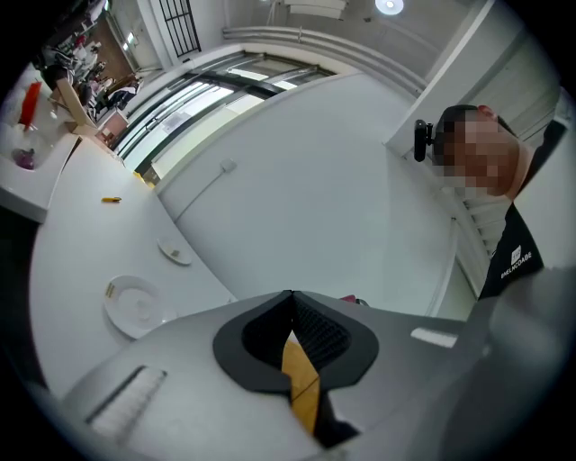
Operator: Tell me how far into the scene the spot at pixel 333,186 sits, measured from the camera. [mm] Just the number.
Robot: 908
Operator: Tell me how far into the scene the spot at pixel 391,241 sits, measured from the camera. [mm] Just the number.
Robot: 853
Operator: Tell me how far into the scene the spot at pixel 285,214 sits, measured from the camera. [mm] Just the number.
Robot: 848
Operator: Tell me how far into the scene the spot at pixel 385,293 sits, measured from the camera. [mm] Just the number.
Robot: 777
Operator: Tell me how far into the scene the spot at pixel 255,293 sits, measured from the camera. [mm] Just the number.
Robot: 738
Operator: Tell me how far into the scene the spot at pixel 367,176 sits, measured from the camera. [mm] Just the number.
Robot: 947
